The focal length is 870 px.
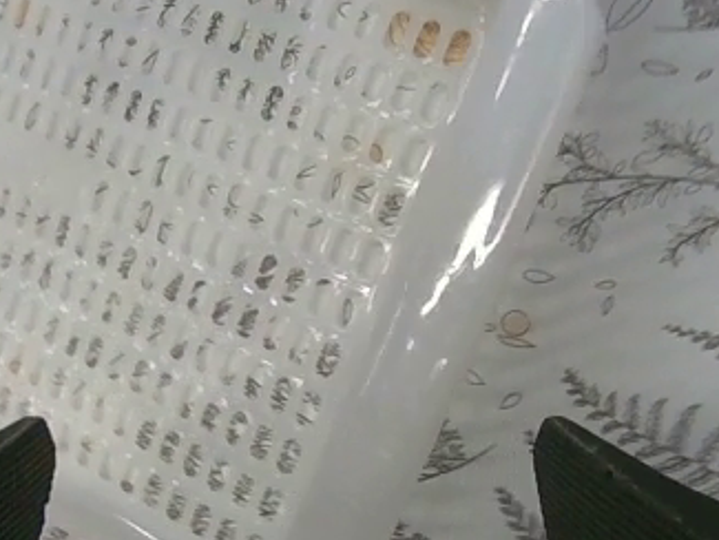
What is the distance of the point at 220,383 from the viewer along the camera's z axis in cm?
27.2

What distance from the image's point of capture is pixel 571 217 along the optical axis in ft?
0.792

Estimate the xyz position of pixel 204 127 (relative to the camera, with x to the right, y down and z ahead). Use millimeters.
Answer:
(-50, -46, 281)

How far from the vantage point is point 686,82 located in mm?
235

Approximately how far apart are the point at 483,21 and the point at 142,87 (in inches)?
4.51

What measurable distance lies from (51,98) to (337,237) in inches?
4.70

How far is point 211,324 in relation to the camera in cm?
27.5

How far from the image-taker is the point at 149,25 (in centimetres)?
29.0

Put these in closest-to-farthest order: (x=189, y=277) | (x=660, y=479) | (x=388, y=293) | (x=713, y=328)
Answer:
(x=660, y=479) < (x=713, y=328) < (x=388, y=293) < (x=189, y=277)

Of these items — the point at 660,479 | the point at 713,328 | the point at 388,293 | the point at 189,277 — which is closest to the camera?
the point at 660,479

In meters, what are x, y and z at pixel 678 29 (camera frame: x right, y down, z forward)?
(0.083, -0.062, 0.236)

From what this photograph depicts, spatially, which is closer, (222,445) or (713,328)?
(713,328)

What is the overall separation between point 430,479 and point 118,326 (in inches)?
4.54

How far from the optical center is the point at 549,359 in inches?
9.46

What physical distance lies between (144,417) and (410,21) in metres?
0.149

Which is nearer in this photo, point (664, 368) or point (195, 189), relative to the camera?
point (664, 368)

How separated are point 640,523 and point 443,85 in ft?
0.564

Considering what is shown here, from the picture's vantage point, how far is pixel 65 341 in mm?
292

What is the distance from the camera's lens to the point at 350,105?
26.5 cm

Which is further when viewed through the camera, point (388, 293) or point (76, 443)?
point (76, 443)

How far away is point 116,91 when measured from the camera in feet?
0.960

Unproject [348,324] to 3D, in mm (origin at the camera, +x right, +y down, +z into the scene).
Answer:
(-4, 16, 260)

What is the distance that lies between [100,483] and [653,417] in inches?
6.91
